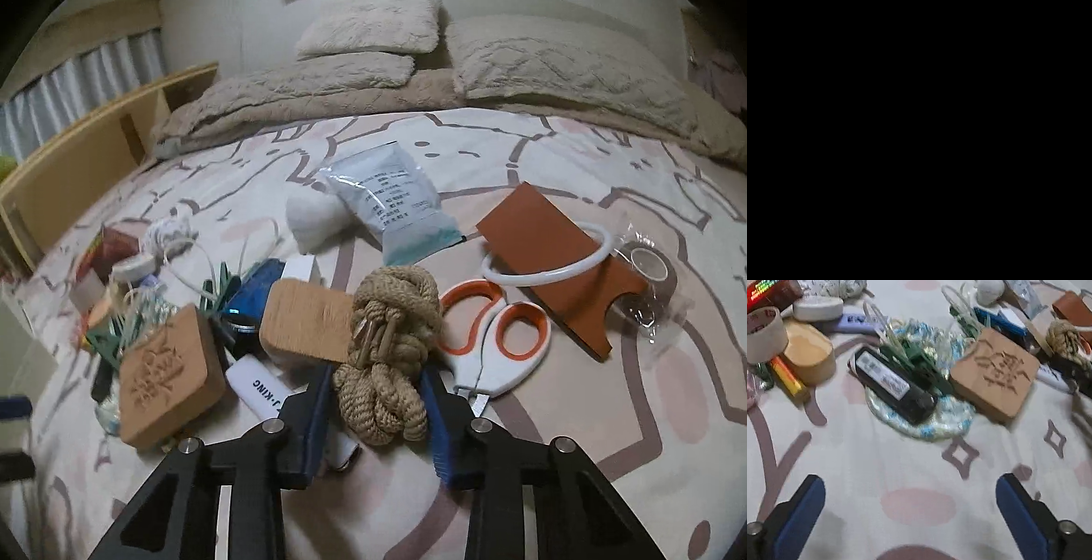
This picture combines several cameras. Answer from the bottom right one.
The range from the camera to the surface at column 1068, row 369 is 21.7 centimeters.
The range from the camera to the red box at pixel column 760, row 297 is 15.9 centimeters.
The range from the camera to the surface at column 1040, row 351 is 24.9 centimeters.
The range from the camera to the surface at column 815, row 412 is 17.8 centimeters.
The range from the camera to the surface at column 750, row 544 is 6.0 centimeters.
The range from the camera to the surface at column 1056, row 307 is 29.4 centimeters.
